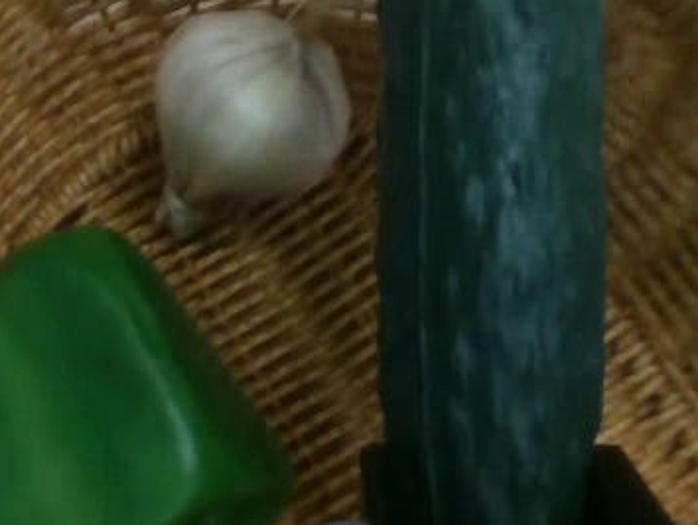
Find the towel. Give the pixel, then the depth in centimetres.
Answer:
I don't see the towel anywhere in the frame.
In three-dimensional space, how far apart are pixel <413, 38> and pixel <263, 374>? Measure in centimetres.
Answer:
15.3 centimeters
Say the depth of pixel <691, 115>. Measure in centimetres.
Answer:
25.1 centimeters
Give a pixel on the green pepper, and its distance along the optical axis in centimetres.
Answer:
<93, 425>, 24.3 centimeters
